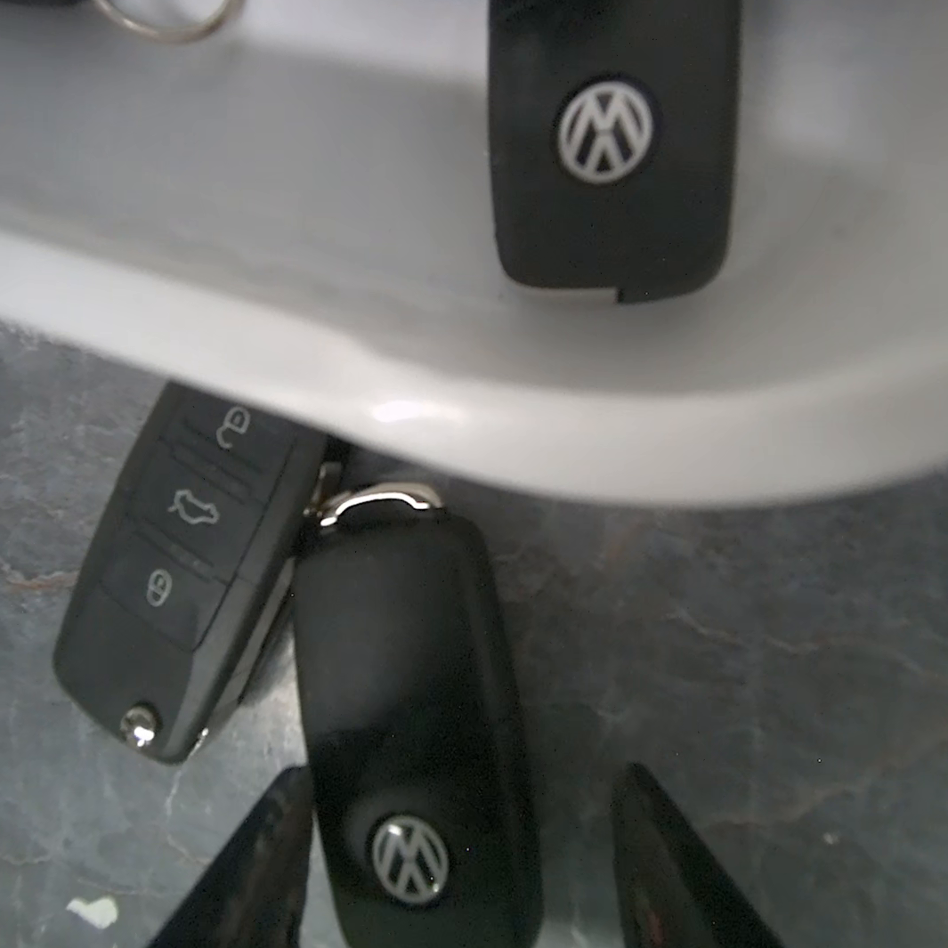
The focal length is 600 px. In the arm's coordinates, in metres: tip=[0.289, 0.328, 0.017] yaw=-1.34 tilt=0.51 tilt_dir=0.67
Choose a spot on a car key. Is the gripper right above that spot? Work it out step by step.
Car key: pixel (415, 737)
Where the gripper would land: (469, 778)
Gap right in the image ≈ -0.007 m
Gap up in the image ≈ 0.009 m
Image right, in the arm's axes = (cos(yaw), sin(yaw)) = (cos(-1.34), sin(-1.34)) = (0.229, -0.973)
Image up, in the arm's axes = (-sin(yaw), cos(yaw)) = (0.973, 0.229)
Move = gap right × image right + gap up × image up = -0.007 × (0.229, -0.973) + 0.009 × (0.973, 0.229) = (0.007, 0.009) m
Goal = tip + move = (0.289, 0.328) + (0.007, 0.009) = (0.296, 0.337) m
Length of the move = √(0.007² + 0.009²) = 0.011 m
Lined up (within 0.02 m)? 0.011 < 0.02, so yes
